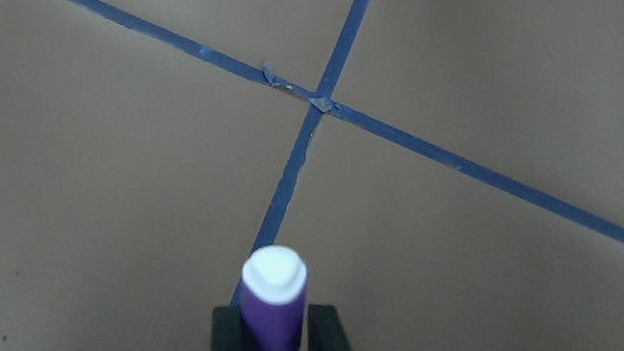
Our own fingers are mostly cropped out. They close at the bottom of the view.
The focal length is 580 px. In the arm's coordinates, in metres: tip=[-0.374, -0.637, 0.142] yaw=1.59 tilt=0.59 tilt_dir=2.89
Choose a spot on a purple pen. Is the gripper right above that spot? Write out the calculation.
Purple pen: at (273, 273)
Going straight down, the gripper lands at: (273, 341)
Error right in the picture ≈ -0.006 m
Error up in the picture ≈ 0.013 m
Picture right, in the arm's axes = (cos(yaw), sin(yaw)) = (cos(1.59), sin(1.59)) = (-0.019, 1.000)
Picture up, in the arm's axes = (-sin(yaw), cos(yaw)) = (-1.000, -0.019)
Move = error right × picture right + error up × picture up = -0.006 × (-0.019, 1.000) + 0.013 × (-1.000, -0.019) = (-0.013, -0.006) m
Target = tip + move = (-0.374, -0.637) + (-0.013, -0.006) = (-0.387, -0.643) m
Distance to move = √((-0.013)² + (-0.006)²) = 0.014 m
Lined up (within 0.02 m)? 0.014 < 0.02, so yes
